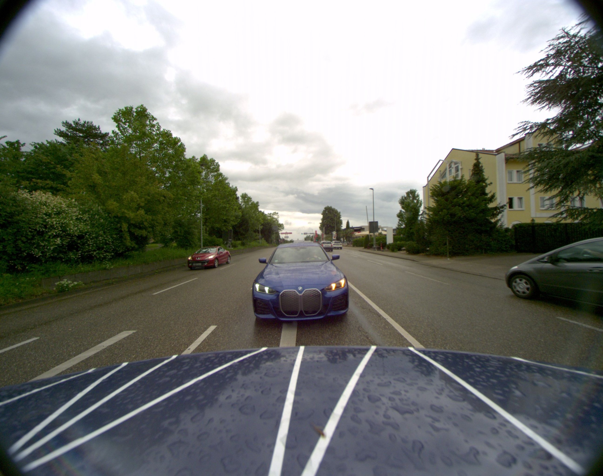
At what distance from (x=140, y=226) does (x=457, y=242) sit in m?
19.9

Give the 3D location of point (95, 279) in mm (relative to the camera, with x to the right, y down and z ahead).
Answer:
(-8778, 1657, 8953)

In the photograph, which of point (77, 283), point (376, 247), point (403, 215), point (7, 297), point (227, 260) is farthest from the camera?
point (403, 215)

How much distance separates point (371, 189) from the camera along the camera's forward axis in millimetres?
30361

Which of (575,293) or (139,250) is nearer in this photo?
(575,293)

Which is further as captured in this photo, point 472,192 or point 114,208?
point 472,192

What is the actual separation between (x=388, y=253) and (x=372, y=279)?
15.5 m

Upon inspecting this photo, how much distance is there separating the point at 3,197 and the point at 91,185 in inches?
189

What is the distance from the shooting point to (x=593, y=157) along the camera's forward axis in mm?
7468

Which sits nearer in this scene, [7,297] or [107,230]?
[7,297]

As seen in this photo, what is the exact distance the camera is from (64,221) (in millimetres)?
8222

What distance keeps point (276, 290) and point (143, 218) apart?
10452 mm

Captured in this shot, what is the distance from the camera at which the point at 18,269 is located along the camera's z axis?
24.1 ft

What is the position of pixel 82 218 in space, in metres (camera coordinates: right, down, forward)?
(-8.63, -0.85, 8.32)

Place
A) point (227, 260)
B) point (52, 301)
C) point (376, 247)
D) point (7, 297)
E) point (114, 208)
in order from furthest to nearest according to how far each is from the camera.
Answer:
point (376, 247), point (227, 260), point (114, 208), point (52, 301), point (7, 297)

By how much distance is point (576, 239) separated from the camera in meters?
15.3

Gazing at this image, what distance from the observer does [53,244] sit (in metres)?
7.53

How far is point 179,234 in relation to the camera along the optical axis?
17.2 m

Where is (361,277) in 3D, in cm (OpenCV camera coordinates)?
(254, 158, 907)

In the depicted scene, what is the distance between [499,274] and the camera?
381 inches

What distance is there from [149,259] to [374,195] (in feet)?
89.7

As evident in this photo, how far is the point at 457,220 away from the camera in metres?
14.7

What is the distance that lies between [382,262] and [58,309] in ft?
50.3
